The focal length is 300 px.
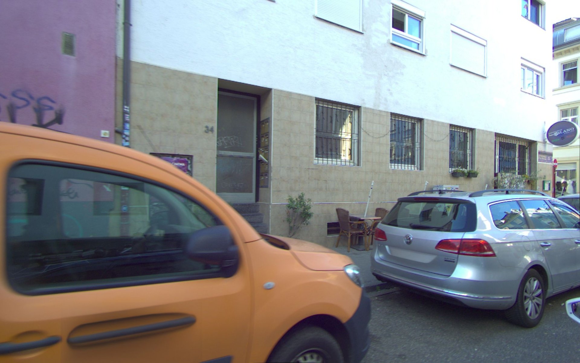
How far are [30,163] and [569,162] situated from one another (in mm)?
31401

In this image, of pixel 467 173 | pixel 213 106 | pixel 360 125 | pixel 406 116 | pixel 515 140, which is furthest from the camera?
pixel 515 140

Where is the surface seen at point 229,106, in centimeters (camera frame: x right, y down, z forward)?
(-137, -161, 644)

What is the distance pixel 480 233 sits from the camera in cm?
315

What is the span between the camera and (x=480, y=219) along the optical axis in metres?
3.30

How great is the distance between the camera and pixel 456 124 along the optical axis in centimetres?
978

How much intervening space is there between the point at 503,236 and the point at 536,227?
0.76 meters

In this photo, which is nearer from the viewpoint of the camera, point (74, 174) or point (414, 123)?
point (74, 174)

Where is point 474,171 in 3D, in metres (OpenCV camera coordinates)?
(5.94, -0.38, 9.67)

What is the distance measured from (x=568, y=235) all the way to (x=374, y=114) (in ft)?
15.3

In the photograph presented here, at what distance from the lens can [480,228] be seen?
10.3 feet

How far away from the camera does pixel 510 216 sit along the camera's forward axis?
3637 millimetres

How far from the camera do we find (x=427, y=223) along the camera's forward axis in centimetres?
338

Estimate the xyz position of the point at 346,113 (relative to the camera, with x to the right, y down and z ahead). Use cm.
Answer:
(137, -170, 748)

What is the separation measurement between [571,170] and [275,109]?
3269 cm

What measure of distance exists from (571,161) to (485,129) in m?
19.5

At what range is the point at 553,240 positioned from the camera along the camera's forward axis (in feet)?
12.4

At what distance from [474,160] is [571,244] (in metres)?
6.64

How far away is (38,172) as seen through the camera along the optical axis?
1.31m

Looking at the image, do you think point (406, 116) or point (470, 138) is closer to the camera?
point (406, 116)

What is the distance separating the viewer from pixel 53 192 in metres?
1.28

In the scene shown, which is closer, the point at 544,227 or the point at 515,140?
the point at 544,227

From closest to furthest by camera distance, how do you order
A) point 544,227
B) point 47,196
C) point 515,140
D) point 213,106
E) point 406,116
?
point 47,196
point 544,227
point 213,106
point 406,116
point 515,140
